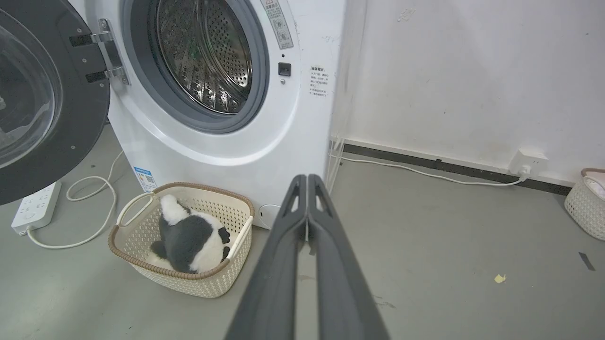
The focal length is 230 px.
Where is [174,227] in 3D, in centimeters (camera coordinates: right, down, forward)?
(-30.9, 14.9, 56.5)

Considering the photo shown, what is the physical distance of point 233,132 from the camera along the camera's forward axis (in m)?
0.53

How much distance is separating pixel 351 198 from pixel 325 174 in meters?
0.37

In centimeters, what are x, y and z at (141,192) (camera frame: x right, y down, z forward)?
(-56.7, 9.2, 81.8)

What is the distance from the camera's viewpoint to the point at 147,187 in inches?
29.33

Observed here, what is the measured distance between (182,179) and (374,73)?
2.394ft

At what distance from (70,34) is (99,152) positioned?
0.79 m

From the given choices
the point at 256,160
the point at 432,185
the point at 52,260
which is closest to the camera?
the point at 256,160

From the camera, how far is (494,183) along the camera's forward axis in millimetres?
896

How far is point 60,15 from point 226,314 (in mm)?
687

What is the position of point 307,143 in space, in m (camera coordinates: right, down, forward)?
(0.015, -0.047, 0.456)

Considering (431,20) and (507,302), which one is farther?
(431,20)

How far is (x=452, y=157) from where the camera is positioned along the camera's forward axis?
3.003 ft

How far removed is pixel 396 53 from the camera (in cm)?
77.8

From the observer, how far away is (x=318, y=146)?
0.45m

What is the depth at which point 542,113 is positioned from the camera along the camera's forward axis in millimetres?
742

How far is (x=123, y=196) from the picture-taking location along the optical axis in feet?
2.63

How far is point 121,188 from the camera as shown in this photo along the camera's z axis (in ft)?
2.74

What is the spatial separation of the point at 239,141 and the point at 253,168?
0.07 metres

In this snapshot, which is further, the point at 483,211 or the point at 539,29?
the point at 483,211

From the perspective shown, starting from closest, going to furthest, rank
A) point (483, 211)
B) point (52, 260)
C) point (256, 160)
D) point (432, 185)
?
point (256, 160), point (52, 260), point (483, 211), point (432, 185)

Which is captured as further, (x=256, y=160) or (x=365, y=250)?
(x=365, y=250)

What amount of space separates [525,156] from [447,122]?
299 millimetres
